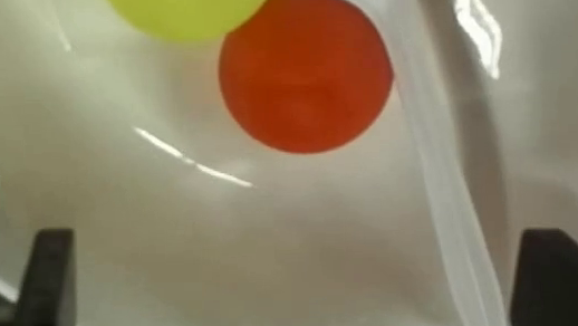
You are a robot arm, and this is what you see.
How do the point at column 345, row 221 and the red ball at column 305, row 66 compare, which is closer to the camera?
the red ball at column 305, row 66
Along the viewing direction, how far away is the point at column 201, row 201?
234 mm
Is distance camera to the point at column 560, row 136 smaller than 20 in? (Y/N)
Y
